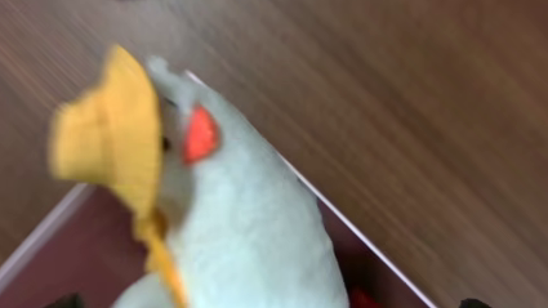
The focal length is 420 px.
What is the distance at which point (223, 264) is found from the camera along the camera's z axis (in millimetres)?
138

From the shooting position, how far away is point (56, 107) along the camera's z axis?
260 mm

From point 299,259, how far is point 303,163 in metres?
0.109

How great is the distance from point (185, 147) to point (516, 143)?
20.0 cm

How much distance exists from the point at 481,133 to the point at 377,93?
0.066 meters

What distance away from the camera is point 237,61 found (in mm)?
254

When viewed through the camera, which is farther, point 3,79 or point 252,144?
point 3,79

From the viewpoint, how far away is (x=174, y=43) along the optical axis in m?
0.256

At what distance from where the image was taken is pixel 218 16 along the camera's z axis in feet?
0.835

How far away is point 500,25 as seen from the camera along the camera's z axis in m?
0.245

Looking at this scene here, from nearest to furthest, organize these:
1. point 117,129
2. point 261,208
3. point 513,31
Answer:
point 117,129 → point 261,208 → point 513,31

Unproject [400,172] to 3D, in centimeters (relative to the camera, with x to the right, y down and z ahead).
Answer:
(7.5, 1.1, 24.8)

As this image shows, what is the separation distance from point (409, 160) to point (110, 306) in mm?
202

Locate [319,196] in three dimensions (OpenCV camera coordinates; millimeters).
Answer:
(27, 25, 249)

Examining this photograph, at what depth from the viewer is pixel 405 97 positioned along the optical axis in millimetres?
248

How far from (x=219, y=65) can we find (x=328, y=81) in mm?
66

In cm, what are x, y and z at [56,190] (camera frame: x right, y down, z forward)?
(-13.5, 2.2, 25.9)

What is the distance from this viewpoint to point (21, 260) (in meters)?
0.257

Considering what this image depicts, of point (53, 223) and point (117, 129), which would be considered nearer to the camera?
point (117, 129)

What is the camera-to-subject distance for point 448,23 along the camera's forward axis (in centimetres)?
24.7

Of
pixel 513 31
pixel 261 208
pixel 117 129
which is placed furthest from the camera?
pixel 513 31

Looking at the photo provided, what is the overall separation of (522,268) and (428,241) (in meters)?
0.058

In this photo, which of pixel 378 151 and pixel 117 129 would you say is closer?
pixel 117 129
